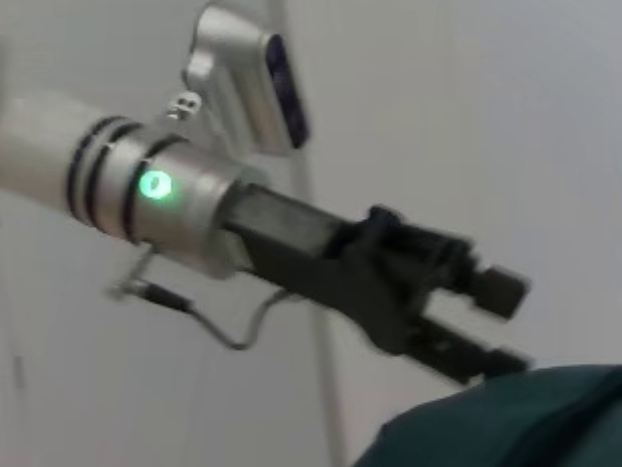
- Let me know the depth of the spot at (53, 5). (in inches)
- 58.3 in
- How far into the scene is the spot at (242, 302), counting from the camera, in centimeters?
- 151.9 cm
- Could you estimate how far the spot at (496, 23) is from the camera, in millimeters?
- 1032 mm
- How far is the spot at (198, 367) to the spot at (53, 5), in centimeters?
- 46.3 cm
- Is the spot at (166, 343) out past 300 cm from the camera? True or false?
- false
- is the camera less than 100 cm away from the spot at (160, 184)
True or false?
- true
